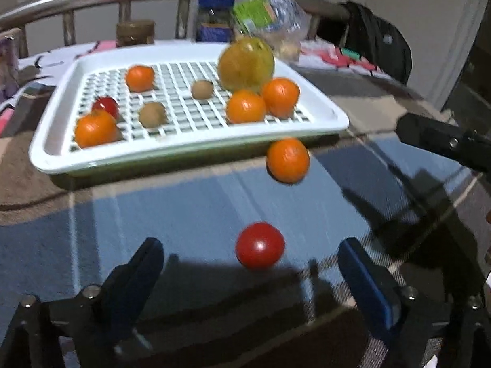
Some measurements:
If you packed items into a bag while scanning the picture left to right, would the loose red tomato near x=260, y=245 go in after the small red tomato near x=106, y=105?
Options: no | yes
yes
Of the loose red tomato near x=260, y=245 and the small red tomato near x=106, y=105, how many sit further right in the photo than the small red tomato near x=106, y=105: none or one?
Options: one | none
one
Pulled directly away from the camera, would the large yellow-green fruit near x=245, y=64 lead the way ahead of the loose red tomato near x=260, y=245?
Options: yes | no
yes
